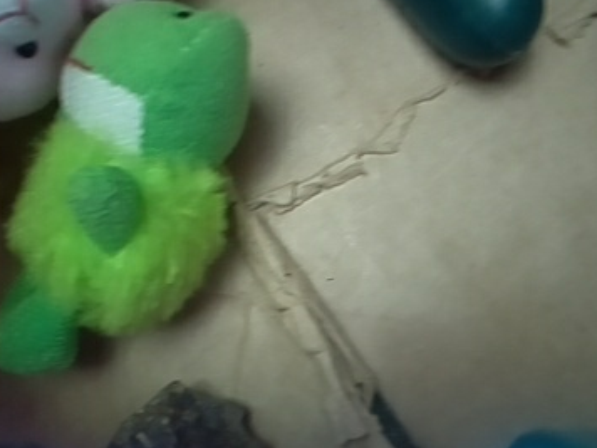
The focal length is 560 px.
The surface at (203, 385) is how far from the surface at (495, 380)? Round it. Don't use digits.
Seven centimetres.
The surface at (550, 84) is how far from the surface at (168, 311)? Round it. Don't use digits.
Ten centimetres.
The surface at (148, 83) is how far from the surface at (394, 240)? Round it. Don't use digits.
Seven centimetres.
